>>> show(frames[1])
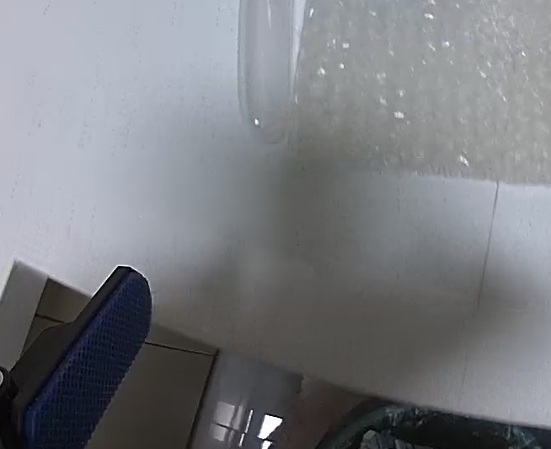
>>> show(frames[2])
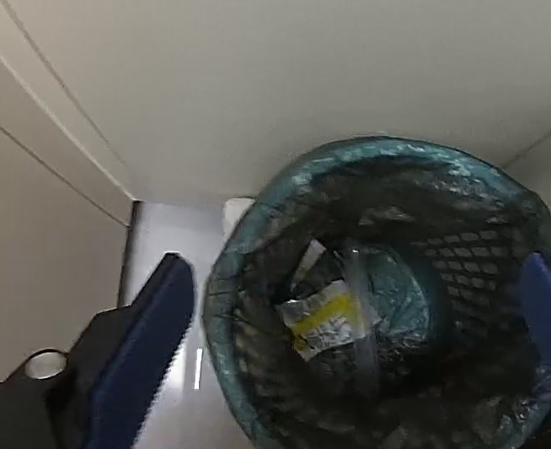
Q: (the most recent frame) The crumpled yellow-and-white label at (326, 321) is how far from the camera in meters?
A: Depth: 0.587 m.
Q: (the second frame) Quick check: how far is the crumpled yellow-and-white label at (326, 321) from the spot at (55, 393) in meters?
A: About 0.524 m.
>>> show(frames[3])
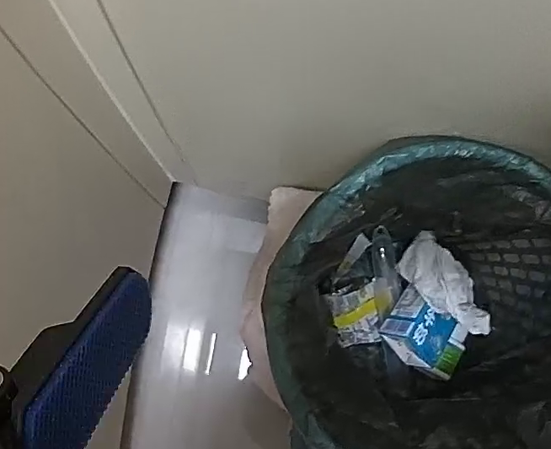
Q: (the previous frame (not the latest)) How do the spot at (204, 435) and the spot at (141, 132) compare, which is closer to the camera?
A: Pretty sure it's the spot at (141, 132).
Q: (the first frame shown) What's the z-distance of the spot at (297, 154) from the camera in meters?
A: Maybe 0.231 m.
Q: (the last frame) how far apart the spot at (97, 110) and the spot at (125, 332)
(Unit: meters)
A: Close to 0.390 m.
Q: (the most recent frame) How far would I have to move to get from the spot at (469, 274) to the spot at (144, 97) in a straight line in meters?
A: It's about 0.396 m.
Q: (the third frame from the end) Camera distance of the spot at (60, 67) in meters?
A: Somewhere near 0.252 m.
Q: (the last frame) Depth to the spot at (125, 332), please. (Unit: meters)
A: It's 0.107 m away.
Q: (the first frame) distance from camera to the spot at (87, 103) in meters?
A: The camera is 0.245 m from the spot at (87, 103).
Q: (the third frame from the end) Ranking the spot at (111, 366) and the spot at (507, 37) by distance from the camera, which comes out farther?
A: The spot at (507, 37) sits farther back.
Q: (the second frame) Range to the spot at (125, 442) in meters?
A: Approximately 0.084 m.
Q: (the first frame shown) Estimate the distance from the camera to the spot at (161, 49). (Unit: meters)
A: Roughly 0.251 m.
